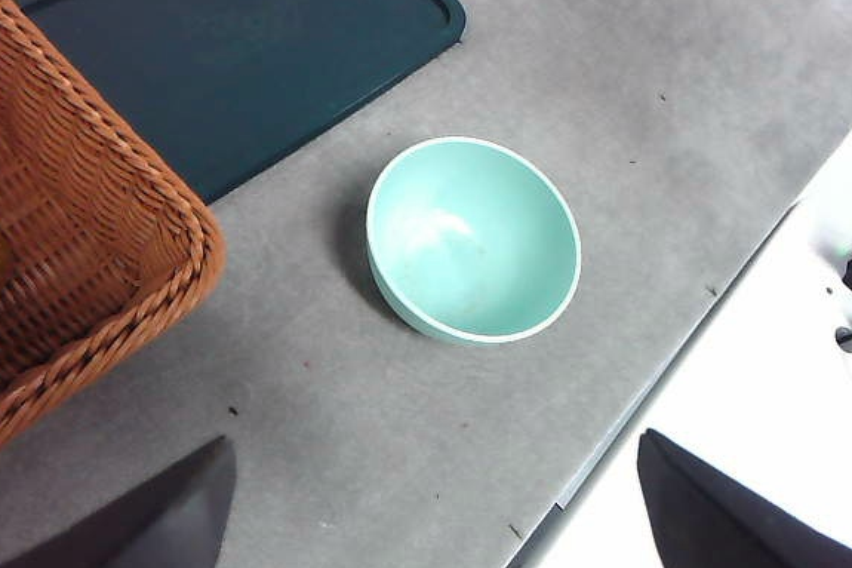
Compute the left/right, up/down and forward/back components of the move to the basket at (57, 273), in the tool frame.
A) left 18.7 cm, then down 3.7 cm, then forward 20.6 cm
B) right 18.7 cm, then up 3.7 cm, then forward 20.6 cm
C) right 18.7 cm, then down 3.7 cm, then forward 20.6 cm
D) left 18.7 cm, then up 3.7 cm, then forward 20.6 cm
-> A)
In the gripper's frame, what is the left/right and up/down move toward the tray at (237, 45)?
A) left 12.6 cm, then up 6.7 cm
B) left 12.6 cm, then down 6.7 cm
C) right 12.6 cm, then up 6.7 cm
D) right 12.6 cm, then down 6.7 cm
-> A)
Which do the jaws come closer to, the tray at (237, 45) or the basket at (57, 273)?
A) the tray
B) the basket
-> B)
